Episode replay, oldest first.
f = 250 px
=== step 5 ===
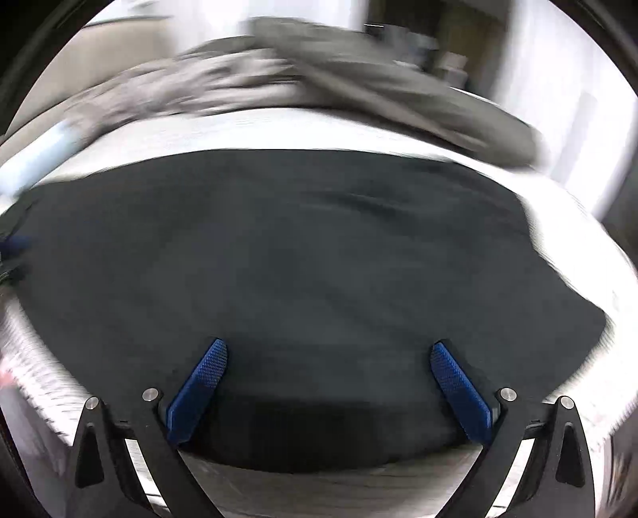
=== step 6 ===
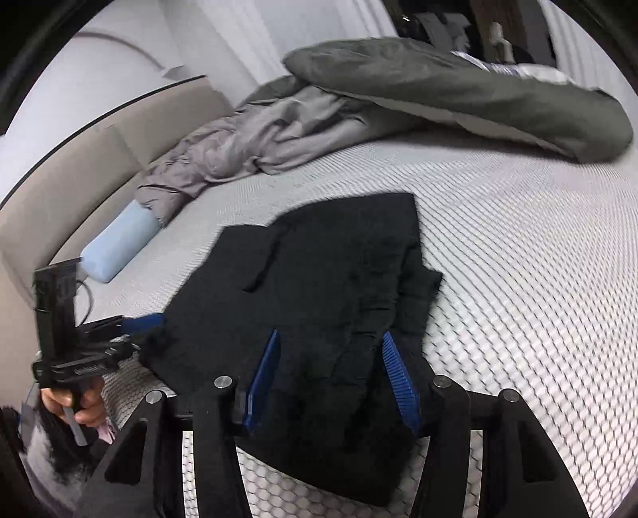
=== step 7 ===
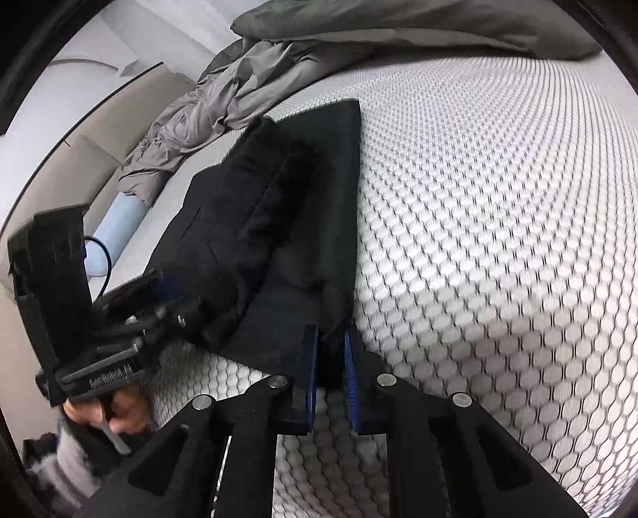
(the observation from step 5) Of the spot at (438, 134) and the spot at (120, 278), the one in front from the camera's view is the spot at (120, 278).
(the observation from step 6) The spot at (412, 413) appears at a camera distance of 65 mm.
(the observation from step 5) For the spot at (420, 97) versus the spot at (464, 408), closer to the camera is the spot at (464, 408).
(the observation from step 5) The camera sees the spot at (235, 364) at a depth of 129 mm.
